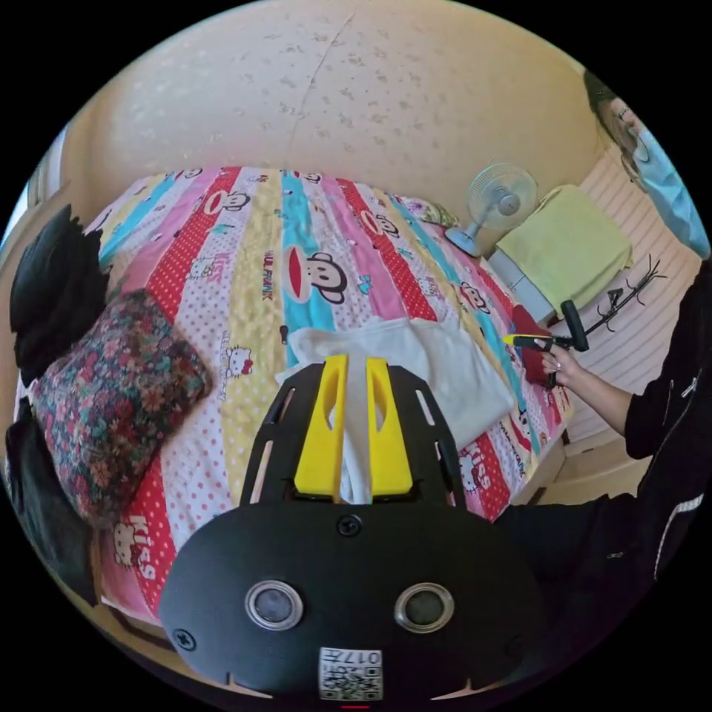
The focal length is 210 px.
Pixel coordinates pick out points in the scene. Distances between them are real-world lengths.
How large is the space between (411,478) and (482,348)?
2.077ft

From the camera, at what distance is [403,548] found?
0.040 m

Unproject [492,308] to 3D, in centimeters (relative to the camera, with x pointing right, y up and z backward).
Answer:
(54.5, 22.7, -73.2)

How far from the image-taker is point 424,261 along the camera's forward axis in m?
0.713

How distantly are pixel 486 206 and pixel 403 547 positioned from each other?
54.34 inches

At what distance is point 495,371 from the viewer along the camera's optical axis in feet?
1.671

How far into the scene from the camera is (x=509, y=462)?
0.383 meters

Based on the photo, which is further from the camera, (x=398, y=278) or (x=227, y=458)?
(x=398, y=278)

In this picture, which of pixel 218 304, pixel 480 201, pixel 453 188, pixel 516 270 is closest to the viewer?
pixel 218 304

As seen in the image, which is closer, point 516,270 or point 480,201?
point 480,201

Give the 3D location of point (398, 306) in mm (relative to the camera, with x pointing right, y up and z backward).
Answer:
(103, 146, -516)

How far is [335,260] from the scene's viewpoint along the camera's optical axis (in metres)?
0.513

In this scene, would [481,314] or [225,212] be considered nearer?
[225,212]

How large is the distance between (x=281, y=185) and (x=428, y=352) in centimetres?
90.3

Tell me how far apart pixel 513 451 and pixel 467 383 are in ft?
0.709

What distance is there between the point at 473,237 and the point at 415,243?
57.5cm

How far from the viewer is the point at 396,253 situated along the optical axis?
0.660 m

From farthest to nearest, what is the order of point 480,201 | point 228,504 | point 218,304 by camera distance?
point 480,201, point 218,304, point 228,504

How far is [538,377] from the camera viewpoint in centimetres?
58.3

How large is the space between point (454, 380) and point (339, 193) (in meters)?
0.955

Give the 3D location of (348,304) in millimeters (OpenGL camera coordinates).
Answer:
(-23, 132, -453)

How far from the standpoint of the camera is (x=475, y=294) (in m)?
0.740

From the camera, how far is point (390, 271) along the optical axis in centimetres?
58.3
